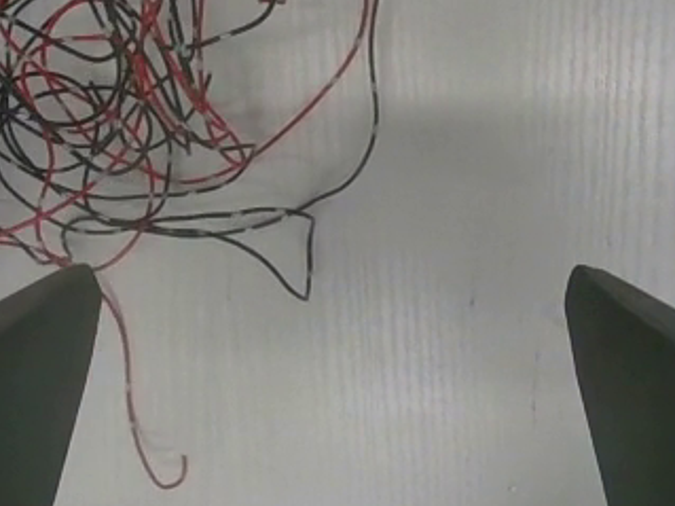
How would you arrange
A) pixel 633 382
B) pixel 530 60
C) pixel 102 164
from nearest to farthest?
pixel 633 382 → pixel 530 60 → pixel 102 164

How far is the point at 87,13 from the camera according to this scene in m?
0.28

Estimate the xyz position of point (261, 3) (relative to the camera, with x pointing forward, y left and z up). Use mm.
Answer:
(273, 25, 85)

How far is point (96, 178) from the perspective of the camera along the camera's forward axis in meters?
0.29

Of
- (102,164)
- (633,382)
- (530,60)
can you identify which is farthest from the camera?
(102,164)

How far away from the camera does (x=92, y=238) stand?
11.72 inches

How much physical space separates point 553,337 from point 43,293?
0.20 metres

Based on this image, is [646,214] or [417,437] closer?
[646,214]

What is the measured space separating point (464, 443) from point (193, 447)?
98 millimetres

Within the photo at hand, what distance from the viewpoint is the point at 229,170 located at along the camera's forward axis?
0.29m

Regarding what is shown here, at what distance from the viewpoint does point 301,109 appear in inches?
10.94

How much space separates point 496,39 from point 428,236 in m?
0.07

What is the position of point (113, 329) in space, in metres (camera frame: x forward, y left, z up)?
(0.303, 0.081, -0.027)

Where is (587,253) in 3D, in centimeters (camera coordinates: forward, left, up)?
(27.4, -8.3, 0.1)

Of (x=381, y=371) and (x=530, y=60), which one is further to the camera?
(x=381, y=371)

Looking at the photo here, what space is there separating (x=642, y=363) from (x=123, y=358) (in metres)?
0.22

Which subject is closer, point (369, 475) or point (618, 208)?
point (618, 208)

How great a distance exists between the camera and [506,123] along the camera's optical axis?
270 millimetres

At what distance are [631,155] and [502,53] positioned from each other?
0.05 metres

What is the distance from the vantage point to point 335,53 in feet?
0.90

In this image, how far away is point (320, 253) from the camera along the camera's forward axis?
28.7 centimetres

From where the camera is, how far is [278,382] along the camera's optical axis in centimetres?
29.9
